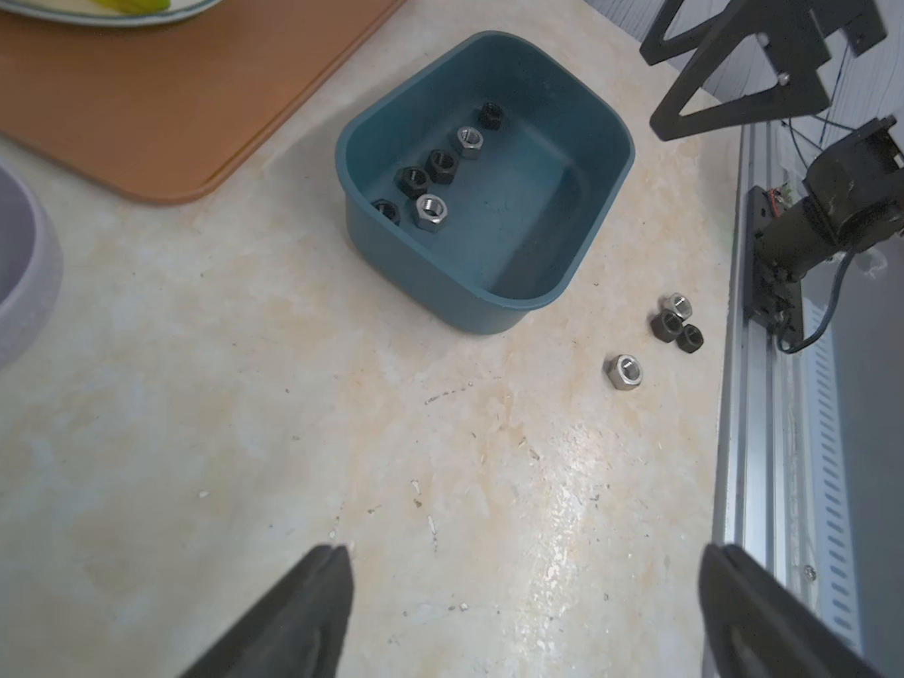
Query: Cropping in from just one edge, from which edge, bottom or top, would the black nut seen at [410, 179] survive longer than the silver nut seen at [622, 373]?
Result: bottom
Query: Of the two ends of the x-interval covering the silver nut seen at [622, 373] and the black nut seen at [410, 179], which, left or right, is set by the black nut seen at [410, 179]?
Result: left
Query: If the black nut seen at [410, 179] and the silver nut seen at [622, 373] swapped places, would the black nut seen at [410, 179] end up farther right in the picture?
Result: yes
